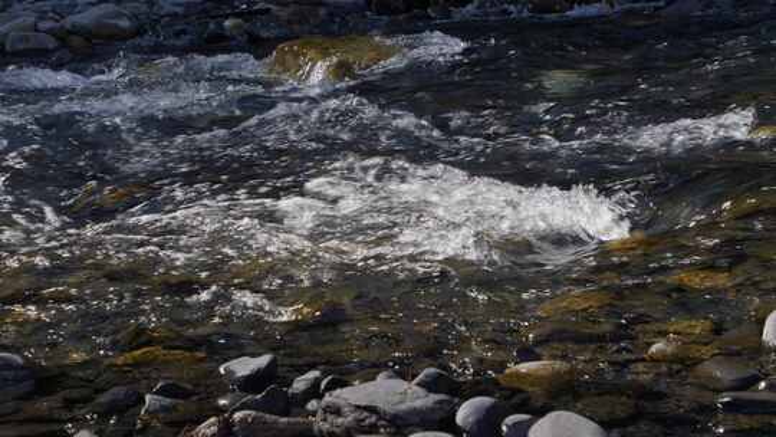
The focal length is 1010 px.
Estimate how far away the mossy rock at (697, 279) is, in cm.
435.2
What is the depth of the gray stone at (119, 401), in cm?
361.7
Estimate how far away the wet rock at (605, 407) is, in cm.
331.2
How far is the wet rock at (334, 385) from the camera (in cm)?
354.3
